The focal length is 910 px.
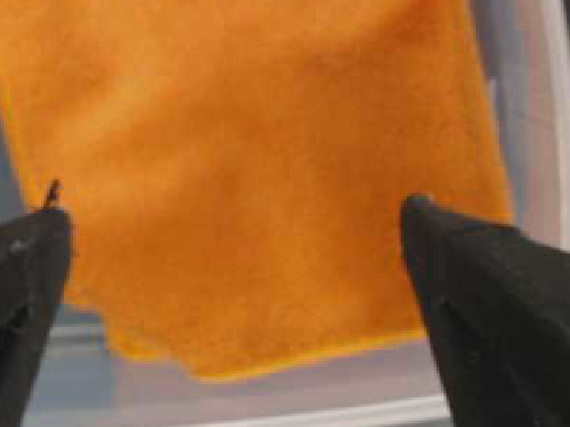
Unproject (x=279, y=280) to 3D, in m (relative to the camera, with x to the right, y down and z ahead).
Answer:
(-0.002, 0.023, 0.311)

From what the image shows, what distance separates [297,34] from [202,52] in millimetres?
32

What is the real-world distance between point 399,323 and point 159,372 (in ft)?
0.278

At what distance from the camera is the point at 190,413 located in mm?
294

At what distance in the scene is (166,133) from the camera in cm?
30.2

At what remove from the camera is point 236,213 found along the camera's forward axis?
12.07 inches

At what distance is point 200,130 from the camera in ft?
0.992

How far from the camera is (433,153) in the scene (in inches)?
11.81

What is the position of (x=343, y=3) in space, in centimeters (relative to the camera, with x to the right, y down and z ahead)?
(1.9, -6.7, 29.0)

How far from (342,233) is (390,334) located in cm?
3.8

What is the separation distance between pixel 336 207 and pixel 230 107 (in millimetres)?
48

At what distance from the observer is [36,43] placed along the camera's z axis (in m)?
0.298

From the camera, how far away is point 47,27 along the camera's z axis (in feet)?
0.972

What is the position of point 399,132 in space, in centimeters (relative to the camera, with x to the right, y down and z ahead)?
(3.7, -2.7, 29.9)

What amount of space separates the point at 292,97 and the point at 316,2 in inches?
1.26

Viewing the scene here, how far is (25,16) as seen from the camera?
29.6 centimetres

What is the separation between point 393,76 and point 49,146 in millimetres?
117

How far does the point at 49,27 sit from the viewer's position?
0.972 ft
